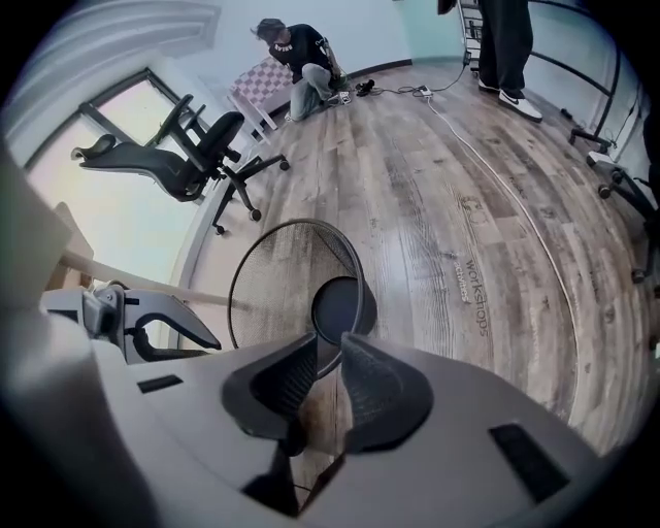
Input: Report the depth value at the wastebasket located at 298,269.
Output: Its depth is about 54.7cm.
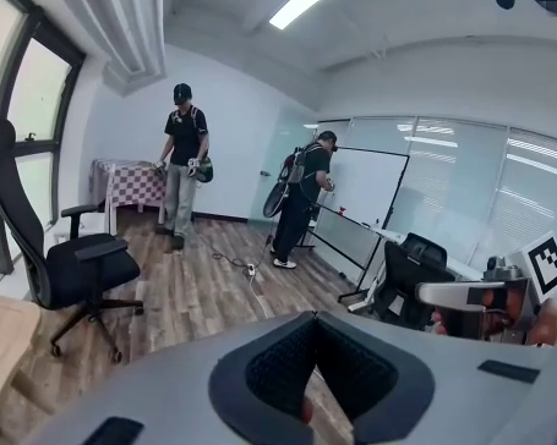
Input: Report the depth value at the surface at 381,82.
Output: Its depth is about 208.4cm.
